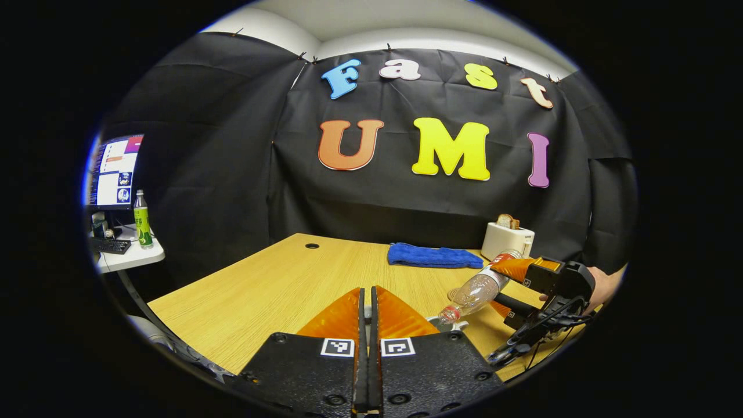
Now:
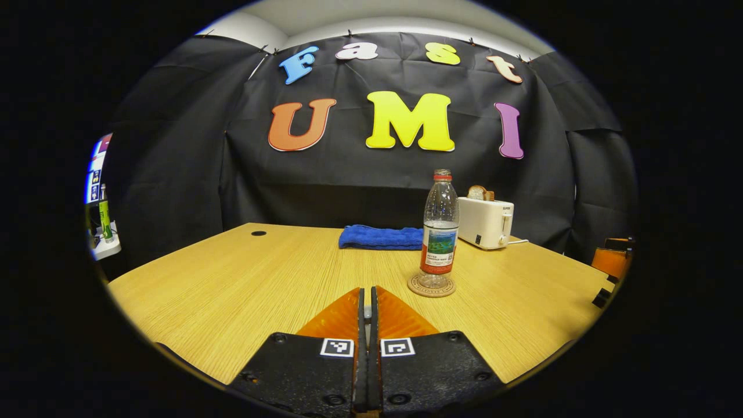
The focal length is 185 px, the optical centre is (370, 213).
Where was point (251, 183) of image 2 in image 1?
[299, 196]
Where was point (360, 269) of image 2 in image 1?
[411, 285]
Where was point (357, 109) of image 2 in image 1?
[404, 134]
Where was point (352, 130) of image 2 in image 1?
[399, 155]
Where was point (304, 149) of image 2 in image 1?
[355, 169]
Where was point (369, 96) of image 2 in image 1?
[415, 122]
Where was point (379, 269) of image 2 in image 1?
[425, 285]
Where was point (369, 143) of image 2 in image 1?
[415, 169]
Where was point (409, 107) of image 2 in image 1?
[452, 136]
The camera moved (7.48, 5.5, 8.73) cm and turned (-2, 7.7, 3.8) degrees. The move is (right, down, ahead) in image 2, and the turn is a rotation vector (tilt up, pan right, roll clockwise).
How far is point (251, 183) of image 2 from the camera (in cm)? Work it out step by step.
Match in image 1: (299, 196)
Lens distortion: too large to triangulate
Estimated depth ~ 67.4 cm
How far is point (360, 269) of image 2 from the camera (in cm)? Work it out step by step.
Match in image 1: (411, 285)
Lens distortion: too large to triangulate
Estimated depth ~ 35.0 cm
